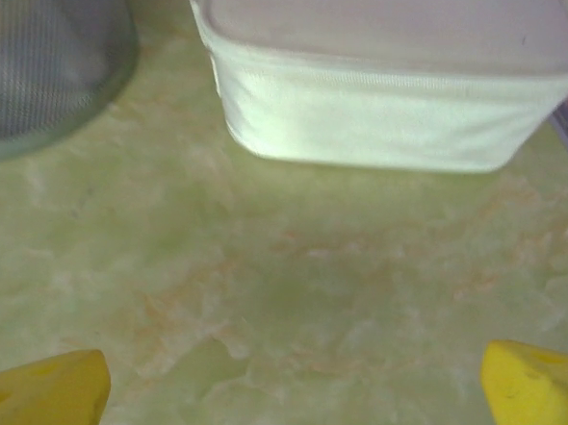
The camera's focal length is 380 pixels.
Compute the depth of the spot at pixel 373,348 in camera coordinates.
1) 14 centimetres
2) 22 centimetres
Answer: 2)
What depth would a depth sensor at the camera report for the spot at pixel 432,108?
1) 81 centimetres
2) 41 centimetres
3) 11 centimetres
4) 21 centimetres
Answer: 4)
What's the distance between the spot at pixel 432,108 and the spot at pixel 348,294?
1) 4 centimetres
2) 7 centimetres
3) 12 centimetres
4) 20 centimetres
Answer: 3)
